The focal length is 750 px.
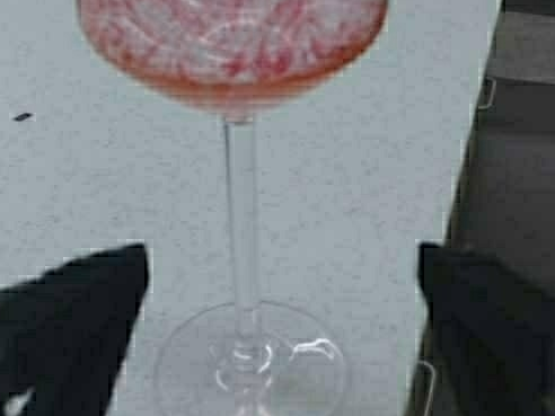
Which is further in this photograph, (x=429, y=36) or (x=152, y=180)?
(x=429, y=36)

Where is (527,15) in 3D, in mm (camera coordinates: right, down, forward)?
(945, -731, 2844)

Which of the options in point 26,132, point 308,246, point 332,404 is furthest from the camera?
point 26,132

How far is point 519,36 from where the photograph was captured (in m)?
2.687

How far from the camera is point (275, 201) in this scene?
36.1cm

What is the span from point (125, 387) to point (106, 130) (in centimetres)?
20.3

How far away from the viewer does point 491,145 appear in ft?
6.783

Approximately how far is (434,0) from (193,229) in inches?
13.77

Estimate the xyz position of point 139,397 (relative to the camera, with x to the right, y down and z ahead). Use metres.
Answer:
(-0.048, 0.067, 0.261)

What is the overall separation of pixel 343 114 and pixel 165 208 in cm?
13.1

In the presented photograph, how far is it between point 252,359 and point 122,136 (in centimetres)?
19.5

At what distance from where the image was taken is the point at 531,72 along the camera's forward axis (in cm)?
243.9

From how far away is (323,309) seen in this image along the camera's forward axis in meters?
0.293

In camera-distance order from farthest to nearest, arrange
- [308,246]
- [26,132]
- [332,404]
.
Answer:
[26,132] > [308,246] > [332,404]

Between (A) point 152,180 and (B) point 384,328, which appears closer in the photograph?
(B) point 384,328

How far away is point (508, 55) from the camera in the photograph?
100.59 inches

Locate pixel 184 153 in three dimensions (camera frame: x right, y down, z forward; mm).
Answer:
(-50, -29, 403)

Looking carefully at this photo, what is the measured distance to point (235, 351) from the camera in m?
0.274

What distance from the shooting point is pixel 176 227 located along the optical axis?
0.346 meters

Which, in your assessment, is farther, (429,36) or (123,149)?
(429,36)

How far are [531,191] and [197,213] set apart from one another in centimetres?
166.6

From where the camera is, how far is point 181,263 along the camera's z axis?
323 mm

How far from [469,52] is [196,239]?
26.8 cm
